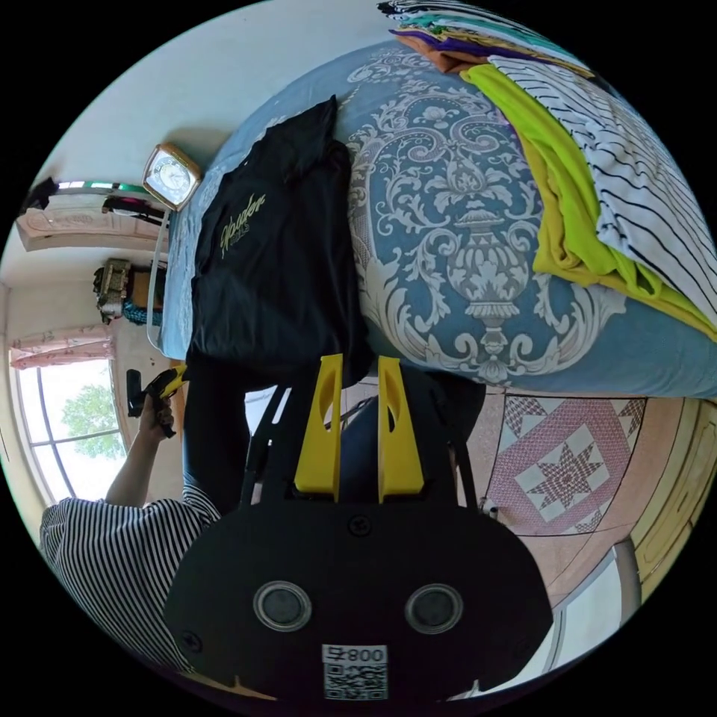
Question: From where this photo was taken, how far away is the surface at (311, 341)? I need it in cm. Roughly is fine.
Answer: Estimated at 29 cm.

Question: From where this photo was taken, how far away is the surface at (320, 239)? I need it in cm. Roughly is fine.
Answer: Estimated at 28 cm.

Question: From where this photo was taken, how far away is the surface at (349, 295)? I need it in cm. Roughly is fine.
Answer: Estimated at 25 cm.

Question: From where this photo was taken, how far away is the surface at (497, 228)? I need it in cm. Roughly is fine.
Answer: Estimated at 17 cm.

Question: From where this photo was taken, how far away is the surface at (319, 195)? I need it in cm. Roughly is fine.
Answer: Estimated at 28 cm.

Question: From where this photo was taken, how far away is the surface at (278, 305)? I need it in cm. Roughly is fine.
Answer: Estimated at 32 cm.

